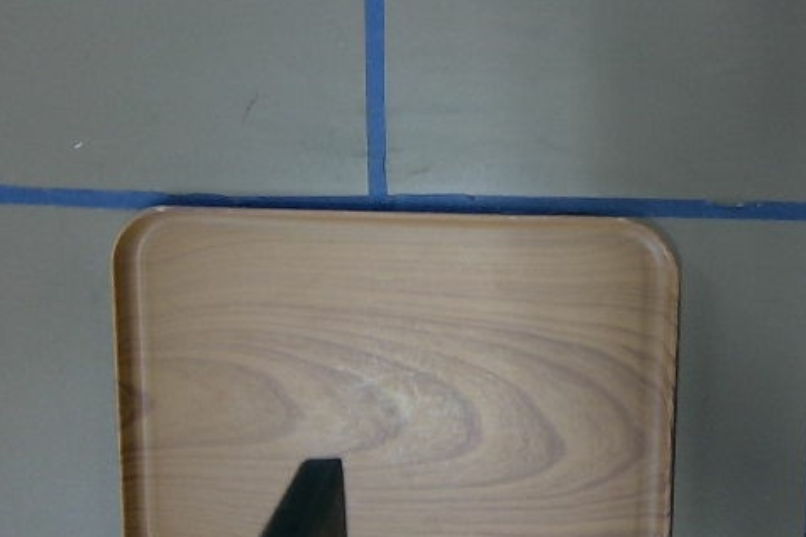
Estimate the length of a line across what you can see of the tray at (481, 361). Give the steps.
Actual size ≈ 31.6 cm
Edge pixels: (119, 399), (673, 412)
Apparent size = sqrt((673 - 119)^2 + (412 - 399)^2) = 554 px
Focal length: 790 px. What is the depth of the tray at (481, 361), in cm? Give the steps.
Distance from the camera = focal length * actual size / apparent size = 790 * 31.6 / 554 = 45.1 cm
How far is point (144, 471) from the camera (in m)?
0.458
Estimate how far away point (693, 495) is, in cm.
43.8
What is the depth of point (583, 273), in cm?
42.8
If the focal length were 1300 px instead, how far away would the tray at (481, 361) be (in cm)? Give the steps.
Distance from the camera = focal length * actual size / apparent size = 1300 * 31.6 / 554 = 74.2 cm
